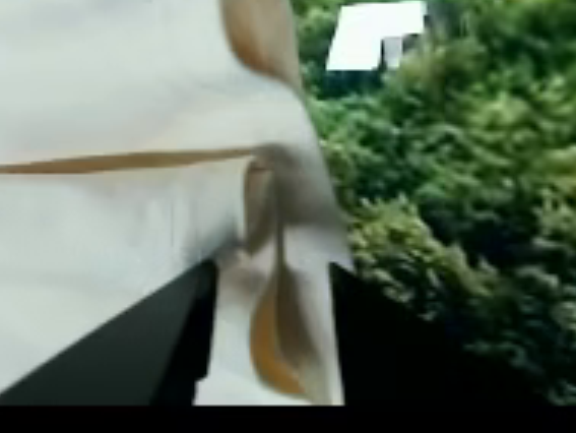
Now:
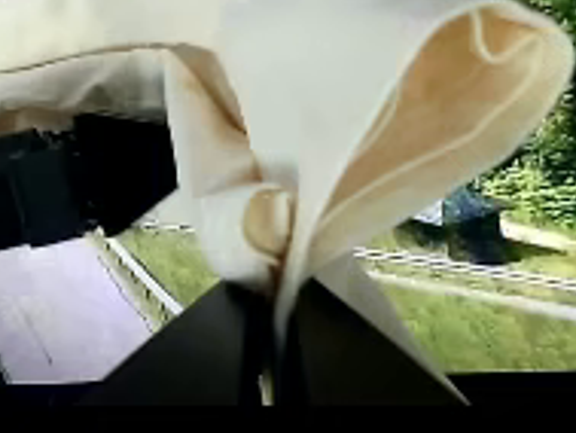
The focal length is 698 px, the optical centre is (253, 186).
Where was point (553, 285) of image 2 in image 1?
out of view
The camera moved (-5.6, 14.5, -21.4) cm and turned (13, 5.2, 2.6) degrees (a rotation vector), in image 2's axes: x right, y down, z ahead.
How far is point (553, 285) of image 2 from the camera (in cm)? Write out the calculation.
Match in image 1: out of view, so can't triangulate
Estimated depth: about 41.1 cm
